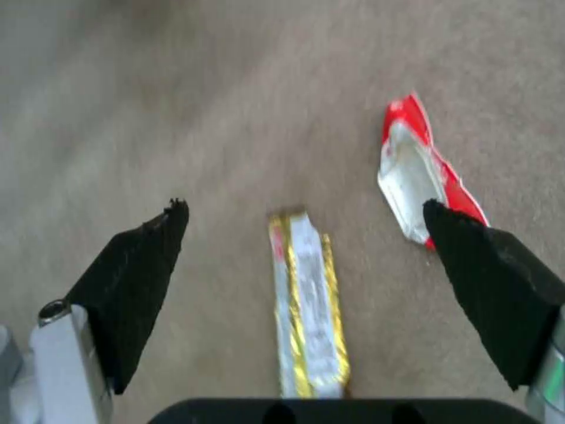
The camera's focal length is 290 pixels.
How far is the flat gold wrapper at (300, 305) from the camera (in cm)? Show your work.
Real size: about 7.5 cm
Edge pixels: (275, 307), (339, 302)
Apparent size = sqrt((339 - 275)^2 + (307 - 302)^2) = 64 px
Distance = focal length * real size / apparent size = 290 * 7.5 / 64 = 34.0 cm
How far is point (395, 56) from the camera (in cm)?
42.0
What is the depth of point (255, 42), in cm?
45.0
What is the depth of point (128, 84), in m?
0.453
